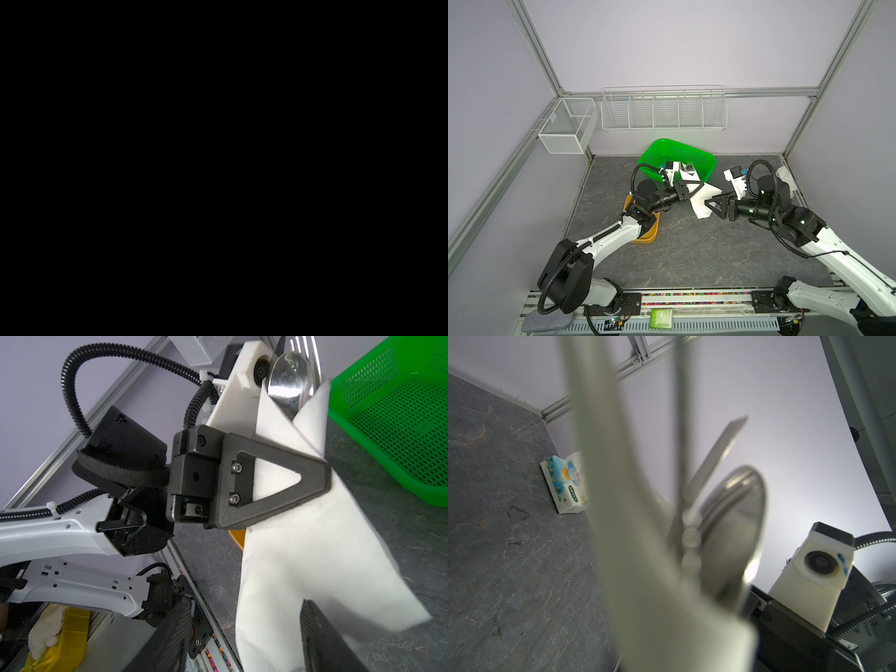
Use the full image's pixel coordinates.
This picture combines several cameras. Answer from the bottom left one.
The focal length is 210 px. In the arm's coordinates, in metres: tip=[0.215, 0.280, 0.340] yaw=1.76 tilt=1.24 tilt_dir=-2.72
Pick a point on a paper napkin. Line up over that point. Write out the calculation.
Paper napkin: pixel (314, 559)
Where the gripper would land: (282, 626)
Offset right in the picture ≈ 0.029 m
Offset up in the picture ≈ 0.026 m
Picture right, in the arm's axes = (cos(yaw), sin(yaw)) = (cos(1.76), sin(1.76)) = (-0.188, 0.982)
Picture up, in the arm's axes = (-sin(yaw), cos(yaw)) = (-0.982, -0.188)
Move = offset right × picture right + offset up × picture up = 0.029 × (-0.188, 0.982) + 0.026 × (-0.982, -0.188) = (-0.031, 0.024) m
New position = tip + move = (0.215, 0.280) + (-0.031, 0.024) = (0.184, 0.304) m
Length of the move = √((-0.031)² + 0.024²) = 0.039 m
Lined up before moving (within 0.02 m)? 0.039 ≥ 0.02, so no
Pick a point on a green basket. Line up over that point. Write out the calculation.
Green basket: pixel (395, 475)
Where the gripper would land: (282, 626)
Offset right in the picture ≈ 0.126 m
Offset up in the picture ≈ 0.201 m
Picture right, in the arm's axes = (cos(yaw), sin(yaw)) = (cos(1.76), sin(1.76)) = (-0.188, 0.982)
Picture up, in the arm's axes = (-sin(yaw), cos(yaw)) = (-0.982, -0.188)
Move = offset right × picture right + offset up × picture up = 0.126 × (-0.188, 0.982) + 0.201 × (-0.982, -0.188) = (-0.221, 0.086) m
New position = tip + move = (0.215, 0.280) + (-0.221, 0.086) = (-0.006, 0.366) m
Length of the move = √((-0.221)² + 0.086²) = 0.237 m
Lined up before moving (within 0.02 m)? 0.237 ≥ 0.02, so no
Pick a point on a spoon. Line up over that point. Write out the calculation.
Spoon: pixel (288, 384)
Where the gripper would land: (282, 626)
Offset right in the picture ≈ 0.049 m
Offset up in the picture ≈ 0.115 m
Picture right, in the arm's axes = (cos(yaw), sin(yaw)) = (cos(1.76), sin(1.76)) = (-0.188, 0.982)
Picture up, in the arm's axes = (-sin(yaw), cos(yaw)) = (-0.982, -0.188)
Move = offset right × picture right + offset up × picture up = 0.049 × (-0.188, 0.982) + 0.115 × (-0.982, -0.188) = (-0.122, 0.026) m
New position = tip + move = (0.215, 0.280) + (-0.122, 0.026) = (0.093, 0.306) m
Length of the move = √((-0.122)² + 0.026²) = 0.125 m
Lined up before moving (within 0.02 m)? 0.125 ≥ 0.02, so no
